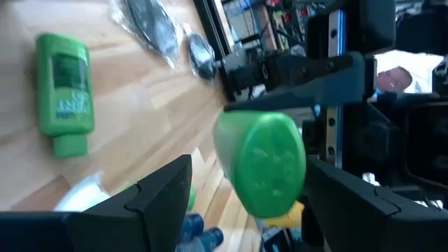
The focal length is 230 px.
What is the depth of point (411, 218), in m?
0.051
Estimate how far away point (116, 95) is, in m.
0.252
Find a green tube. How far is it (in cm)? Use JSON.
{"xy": [64, 75], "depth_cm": 17.9}
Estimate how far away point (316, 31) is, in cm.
17.0
